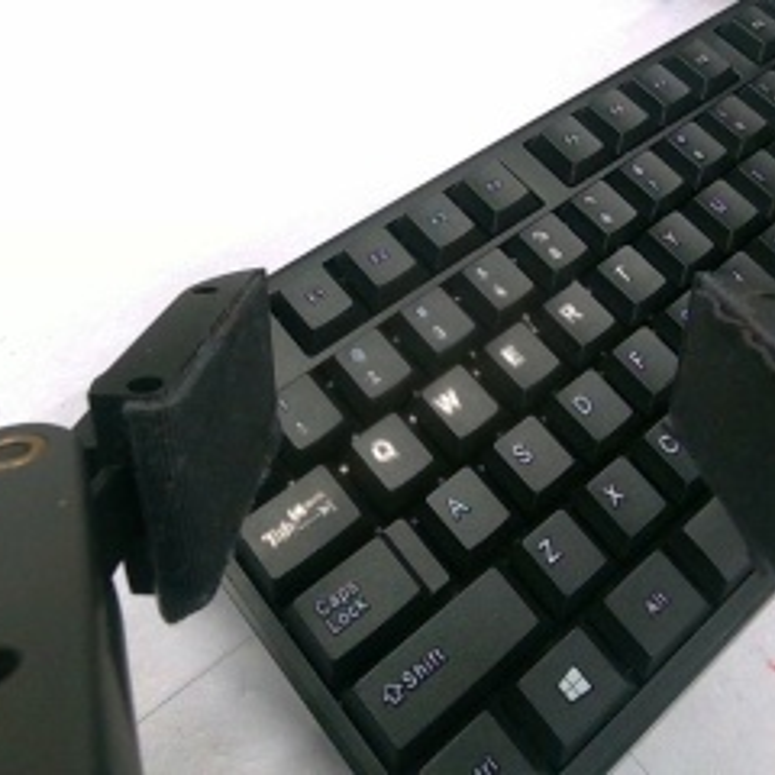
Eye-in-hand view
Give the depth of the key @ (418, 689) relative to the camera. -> It's 129 mm away.
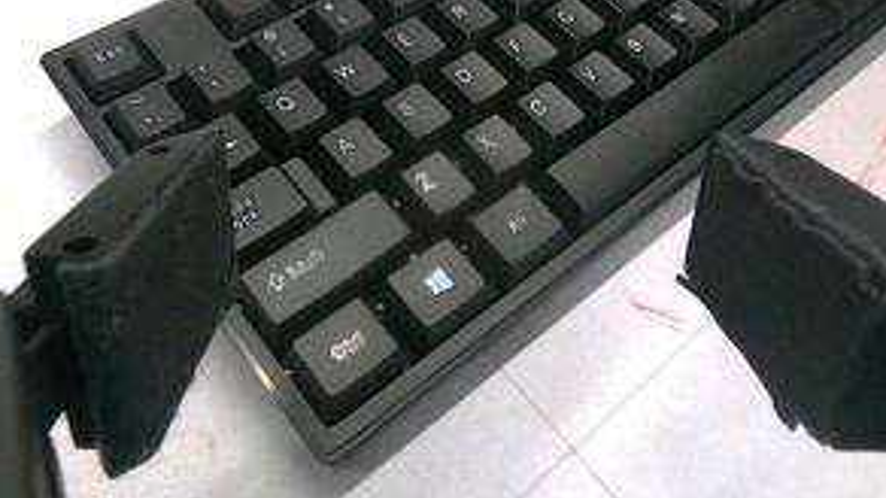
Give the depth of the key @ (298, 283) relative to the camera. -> It's 138 mm away.
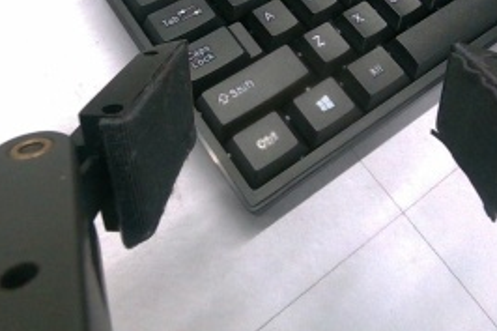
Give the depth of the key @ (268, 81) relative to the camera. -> It's 140 mm away.
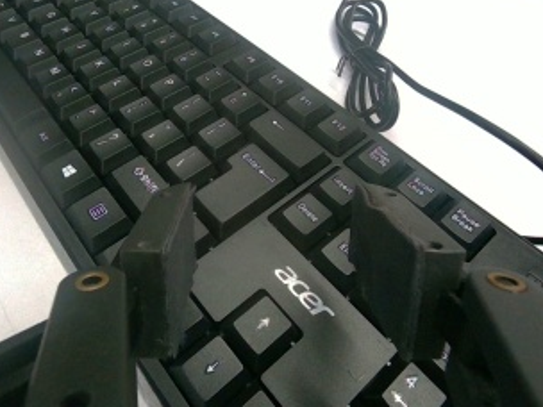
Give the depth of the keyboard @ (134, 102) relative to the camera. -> It's 170 mm away.
